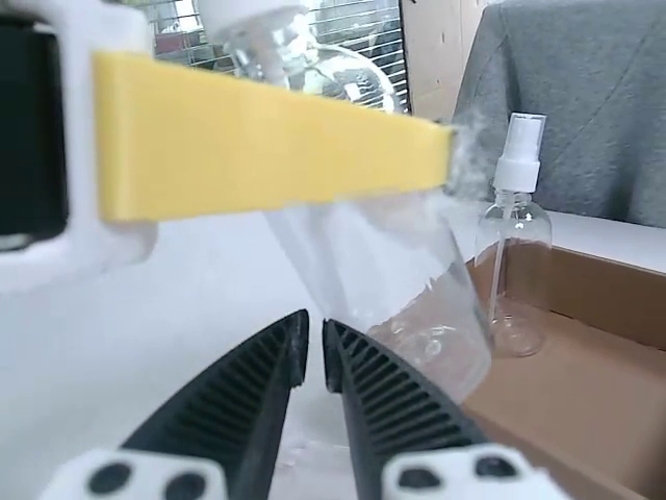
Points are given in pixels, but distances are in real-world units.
I'd like to know the distance between pixel x=43, y=433 and pixel x=543, y=67.
Best guess: 532 millimeters.
Estimate the distance from the camera to pixel x=43, y=433.
Somewhere near 320 millimeters.
Estimate depth: pixel x=297, y=413.
Close to 294 millimeters.
Estimate depth: pixel x=70, y=155.
It's 63 millimeters away.
Pixel x=118, y=117 closer than 88 millimeters to the lens? (yes/no)
yes
Can you tell how far pixel x=543, y=67 is from the camera?
Maybe 473 millimeters.
